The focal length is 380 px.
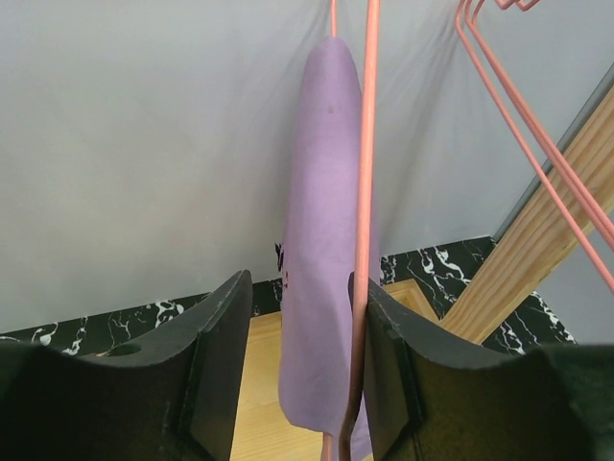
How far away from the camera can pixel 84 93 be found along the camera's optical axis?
1.023 feet

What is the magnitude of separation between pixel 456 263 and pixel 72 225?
0.583 m

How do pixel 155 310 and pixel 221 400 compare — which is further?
pixel 155 310

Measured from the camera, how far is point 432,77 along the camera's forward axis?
405 millimetres

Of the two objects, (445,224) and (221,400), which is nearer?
(221,400)

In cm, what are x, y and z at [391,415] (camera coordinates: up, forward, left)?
(-4.0, 8.3, -1.9)

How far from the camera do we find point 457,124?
47.1 cm

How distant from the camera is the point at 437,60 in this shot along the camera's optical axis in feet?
1.284

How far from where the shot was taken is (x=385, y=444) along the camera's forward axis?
9.0 centimetres

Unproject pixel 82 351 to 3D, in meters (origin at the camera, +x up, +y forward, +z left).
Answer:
(-0.158, 0.499, 0.305)

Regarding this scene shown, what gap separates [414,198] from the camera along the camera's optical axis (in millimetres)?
558

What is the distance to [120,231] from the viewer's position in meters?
0.439

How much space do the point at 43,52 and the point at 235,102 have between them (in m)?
0.153

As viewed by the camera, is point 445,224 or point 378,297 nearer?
point 378,297

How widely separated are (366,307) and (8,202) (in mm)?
405

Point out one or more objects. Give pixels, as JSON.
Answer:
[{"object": "lilac trousers", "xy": [321, 192]}, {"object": "pink hanger", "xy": [365, 192]}]

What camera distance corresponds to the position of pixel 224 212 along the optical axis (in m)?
0.464

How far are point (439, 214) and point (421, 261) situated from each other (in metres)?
0.093
